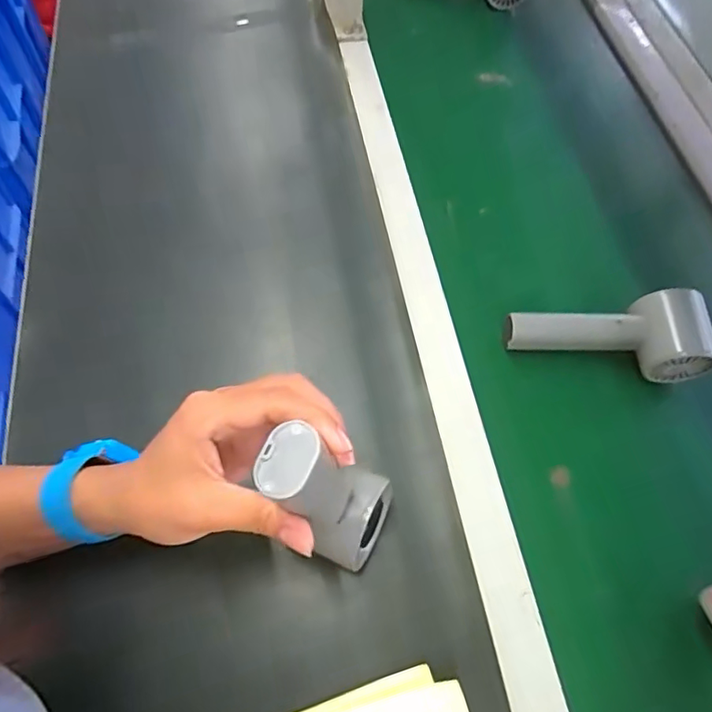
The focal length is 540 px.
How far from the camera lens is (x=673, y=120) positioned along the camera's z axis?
578 millimetres

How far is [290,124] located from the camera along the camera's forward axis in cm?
52.9

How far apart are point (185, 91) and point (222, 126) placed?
6.6 cm

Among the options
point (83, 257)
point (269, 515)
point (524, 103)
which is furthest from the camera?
point (524, 103)

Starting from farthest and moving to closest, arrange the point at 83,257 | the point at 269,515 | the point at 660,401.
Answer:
the point at 83,257
the point at 660,401
the point at 269,515

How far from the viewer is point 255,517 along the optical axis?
259 mm

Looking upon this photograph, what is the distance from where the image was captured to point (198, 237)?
0.51m

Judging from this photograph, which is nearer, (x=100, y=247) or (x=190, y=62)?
(x=100, y=247)

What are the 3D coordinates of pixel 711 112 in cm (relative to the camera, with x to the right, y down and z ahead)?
(39.2, -26.9, 56.6)

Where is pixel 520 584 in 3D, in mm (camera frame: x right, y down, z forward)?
(108, 149, 357)

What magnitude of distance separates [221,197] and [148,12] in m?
0.28

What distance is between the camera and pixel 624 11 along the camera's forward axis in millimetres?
654

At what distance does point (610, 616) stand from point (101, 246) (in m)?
0.52

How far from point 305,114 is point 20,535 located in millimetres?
419

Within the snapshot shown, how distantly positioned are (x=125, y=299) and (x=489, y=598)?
0.39 m

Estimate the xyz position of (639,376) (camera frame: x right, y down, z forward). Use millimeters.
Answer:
(235, 16, 438)

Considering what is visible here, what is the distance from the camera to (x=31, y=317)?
1.590 ft

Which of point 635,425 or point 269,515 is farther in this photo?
point 635,425

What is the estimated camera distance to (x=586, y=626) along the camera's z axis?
1.326ft

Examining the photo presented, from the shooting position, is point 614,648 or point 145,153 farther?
point 145,153

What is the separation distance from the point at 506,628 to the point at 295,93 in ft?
1.66

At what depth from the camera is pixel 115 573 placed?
410 millimetres

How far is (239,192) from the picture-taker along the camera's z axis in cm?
51.8
